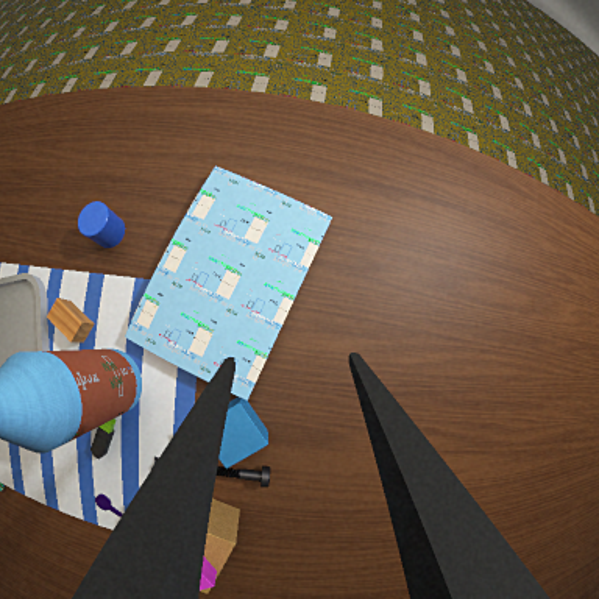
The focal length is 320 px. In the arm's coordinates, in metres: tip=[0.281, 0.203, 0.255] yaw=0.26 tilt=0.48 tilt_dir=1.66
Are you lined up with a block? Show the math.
Block: at (70, 320)
Spot straight below the gripper: (273, 345)
Error right in the picture: about -0.208 m
Error up in the picture: about 0.028 m
Picture right, in the arm's axes = (cos(yaw), sin(yaw)) = (cos(0.26), sin(0.26)) = (0.966, 0.257)
Picture up, in the arm's axes = (-sin(yaw), cos(yaw)) = (-0.257, 0.966)
Move = error right * picture right + error up * picture up = -0.208 * (0.966, 0.257) + 0.028 * (-0.257, 0.966) = (-0.208, -0.026) m
New position = tip + move = (0.281, 0.203) + (-0.208, -0.026) = (0.073, 0.177) m
Distance to move = sqrt((-0.208)^2 + (-0.026)^2) = 0.210 m
Lined up (within 0.02 m)? 0.210 >= 0.02, so no
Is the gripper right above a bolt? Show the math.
Bolt: at (247, 474)
Spot straight below the gripper: (273, 345)
Error right in the picture: about -0.033 m
Error up in the picture: about -0.127 m
Picture right, in the arm's axes = (cos(yaw), sin(yaw)) = (cos(0.26), sin(0.26)) = (0.966, 0.257)
Picture up, in the arm's axes = (-sin(yaw), cos(yaw)) = (-0.257, 0.966)
Move = error right * picture right + error up * picture up = -0.033 * (0.966, 0.257) + (-0.127) * (-0.257, 0.966) = (0.001, -0.131) m
New position = tip + move = (0.281, 0.203) + (0.001, -0.131) = (0.282, 0.072) m
Distance to move = sqrt(0.001^2 + (-0.131)^2) = 0.131 m
Lined up (within 0.02 m)? 0.131 >= 0.02, so no
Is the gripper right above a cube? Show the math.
Cube: at (242, 432)
Spot straight below the gripper: (273, 345)
Error right in the picture: about -0.032 m
Error up in the picture: about -0.073 m
Picture right, in the arm's axes = (cos(yaw), sin(yaw)) = (cos(0.26), sin(0.26)) = (0.966, 0.257)
Picture up, in the arm's axes = (-sin(yaw), cos(yaw)) = (-0.257, 0.966)
Move = error right * picture right + error up * picture up = -0.032 * (0.966, 0.257) + (-0.073) * (-0.257, 0.966) = (-0.012, -0.079) m
New position = tip + move = (0.281, 0.203) + (-0.012, -0.079) = (0.269, 0.124) m
Distance to move = sqrt((-0.012)^2 + (-0.079)^2) = 0.080 m
Lined up (within 0.02 m)? 0.080 >= 0.02, so no
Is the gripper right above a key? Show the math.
Key: at (106, 504)
Spot straight below the gripper: (273, 345)
Error right in the picture: about -0.203 m
Error up in the picture: about -0.183 m
Picture right, in the arm's axes = (cos(yaw), sin(yaw)) = (cos(0.26), sin(0.26)) = (0.966, 0.257)
Picture up, in the arm's axes = (-sin(yaw), cos(yaw)) = (-0.257, 0.966)
Move = error right * picture right + error up * picture up = -0.203 * (0.966, 0.257) + (-0.183) * (-0.257, 0.966) = (-0.149, -0.229) m
New position = tip + move = (0.281, 0.203) + (-0.149, -0.229) = (0.132, -0.026) m
Distance to move = sqrt((-0.149)^2 + (-0.229)^2) = 0.273 m
Lined up (within 0.02 m)? 0.273 >= 0.02, so no
